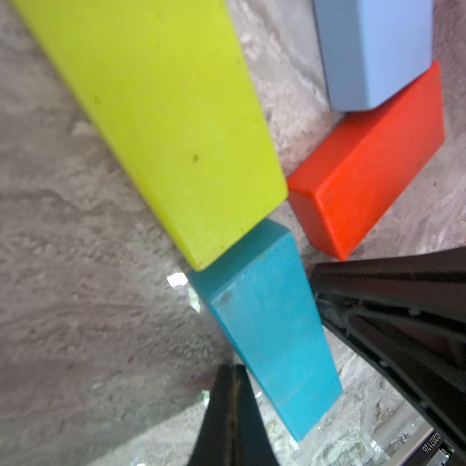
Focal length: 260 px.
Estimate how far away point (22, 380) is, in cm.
6.2
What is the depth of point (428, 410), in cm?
8.6
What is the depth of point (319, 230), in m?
0.083
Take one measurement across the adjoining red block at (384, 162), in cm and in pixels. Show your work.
Physical size ≈ 3.1 cm
Opposite edges: (341, 124), (409, 183)
Size in pixels = √((409 − 341)² + (183 − 124)²) = 90 px
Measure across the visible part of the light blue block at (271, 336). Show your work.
Physical size ≈ 2.8 cm
Opposite edges: (241, 357), (315, 307)
Size in pixels = √((315 − 241)² + (357 − 307)²) = 89 px
